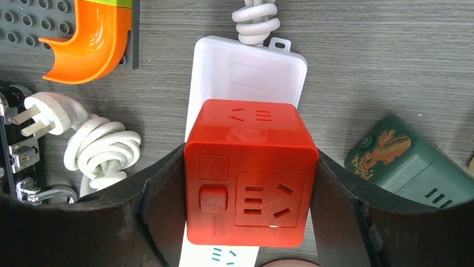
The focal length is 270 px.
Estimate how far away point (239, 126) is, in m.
0.127
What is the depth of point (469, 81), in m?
0.191
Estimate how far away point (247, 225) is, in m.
0.126
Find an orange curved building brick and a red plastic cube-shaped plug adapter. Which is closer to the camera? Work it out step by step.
Orange curved building brick: pixel (88, 54), depth ≈ 20.2 cm
Red plastic cube-shaped plug adapter: pixel (252, 153), depth ≈ 11.3 cm
Compare the depths: 11.3 < 20.2
Closer to the camera: red plastic cube-shaped plug adapter
